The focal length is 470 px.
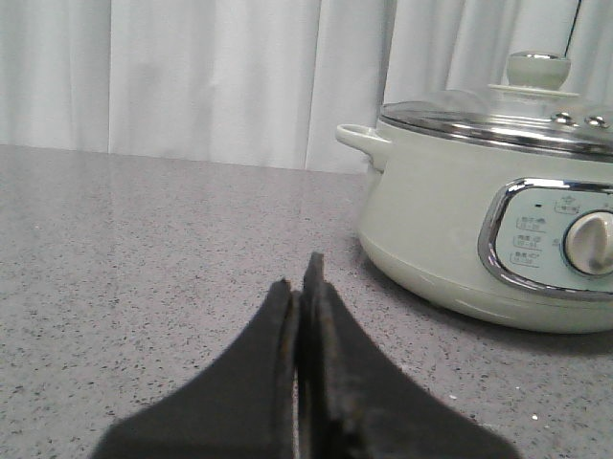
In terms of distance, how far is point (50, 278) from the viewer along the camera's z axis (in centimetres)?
34.7

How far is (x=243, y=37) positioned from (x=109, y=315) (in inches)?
20.55

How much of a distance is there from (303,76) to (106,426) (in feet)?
2.000

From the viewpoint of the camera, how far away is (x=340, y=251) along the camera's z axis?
45.2cm

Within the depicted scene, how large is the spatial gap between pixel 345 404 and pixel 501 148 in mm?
265

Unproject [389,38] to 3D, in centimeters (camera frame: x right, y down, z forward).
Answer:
(12.8, -26.6, 73.8)

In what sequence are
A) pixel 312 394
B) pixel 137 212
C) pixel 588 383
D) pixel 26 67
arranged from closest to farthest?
pixel 312 394
pixel 588 383
pixel 137 212
pixel 26 67

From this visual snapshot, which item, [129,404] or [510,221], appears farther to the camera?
[510,221]

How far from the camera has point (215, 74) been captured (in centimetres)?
72.6

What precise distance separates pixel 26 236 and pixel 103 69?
37.4 centimetres

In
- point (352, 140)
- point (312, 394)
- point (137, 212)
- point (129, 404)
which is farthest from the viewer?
point (137, 212)

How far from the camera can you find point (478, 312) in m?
0.324

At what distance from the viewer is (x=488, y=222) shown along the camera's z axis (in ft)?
0.988

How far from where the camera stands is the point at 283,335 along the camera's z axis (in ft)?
0.319

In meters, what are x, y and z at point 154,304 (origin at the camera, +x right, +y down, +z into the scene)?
(-0.105, 0.066, 0.325)

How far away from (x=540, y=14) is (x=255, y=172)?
1.644ft

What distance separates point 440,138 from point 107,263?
27.4 centimetres

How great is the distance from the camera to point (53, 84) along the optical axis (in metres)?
0.708

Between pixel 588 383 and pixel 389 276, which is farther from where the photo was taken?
pixel 389 276

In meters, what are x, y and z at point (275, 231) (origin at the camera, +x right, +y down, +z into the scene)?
(-0.033, 0.025, 0.490)

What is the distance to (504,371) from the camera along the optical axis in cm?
29.0

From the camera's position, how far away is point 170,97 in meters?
0.729

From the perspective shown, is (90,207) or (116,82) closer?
(90,207)
